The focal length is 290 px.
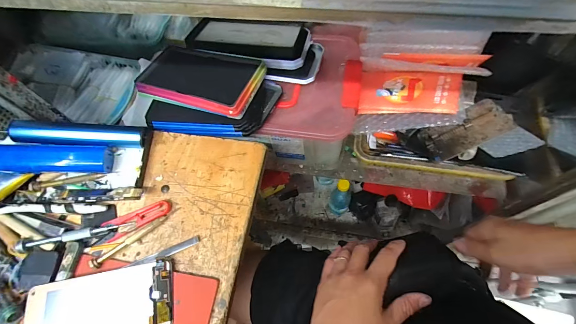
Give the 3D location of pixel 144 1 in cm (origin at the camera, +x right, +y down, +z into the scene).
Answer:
(-10.9, -12.2, 22.0)

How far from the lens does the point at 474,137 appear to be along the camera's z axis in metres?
0.431

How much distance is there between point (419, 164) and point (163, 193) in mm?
398

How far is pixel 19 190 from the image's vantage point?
1.213 feet

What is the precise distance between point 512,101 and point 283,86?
0.387 metres

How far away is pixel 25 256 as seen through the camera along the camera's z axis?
0.337m

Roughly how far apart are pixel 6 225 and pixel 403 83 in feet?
1.949

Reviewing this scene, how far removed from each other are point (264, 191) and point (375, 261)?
56.9 cm

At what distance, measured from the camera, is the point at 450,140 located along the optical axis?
44.7 cm

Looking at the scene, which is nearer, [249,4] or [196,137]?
[249,4]

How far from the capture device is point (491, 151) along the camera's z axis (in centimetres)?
44.1

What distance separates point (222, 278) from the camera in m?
0.324

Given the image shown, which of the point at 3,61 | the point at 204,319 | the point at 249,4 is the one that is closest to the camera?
the point at 249,4

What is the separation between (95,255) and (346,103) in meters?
0.390

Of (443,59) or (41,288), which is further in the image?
(443,59)

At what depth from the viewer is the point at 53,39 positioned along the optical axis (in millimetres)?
641

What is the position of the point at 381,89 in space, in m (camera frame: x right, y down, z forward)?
(0.160, -0.123, 0.495)

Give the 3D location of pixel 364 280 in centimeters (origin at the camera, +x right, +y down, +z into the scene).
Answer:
(9.1, 14.0, 34.3)

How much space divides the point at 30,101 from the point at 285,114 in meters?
0.328

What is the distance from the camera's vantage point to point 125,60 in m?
0.603

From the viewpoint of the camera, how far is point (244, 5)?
0.208 metres

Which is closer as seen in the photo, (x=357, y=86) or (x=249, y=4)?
(x=249, y=4)

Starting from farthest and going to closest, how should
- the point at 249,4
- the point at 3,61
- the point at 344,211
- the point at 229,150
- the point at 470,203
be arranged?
the point at 344,211 > the point at 470,203 > the point at 3,61 > the point at 229,150 > the point at 249,4
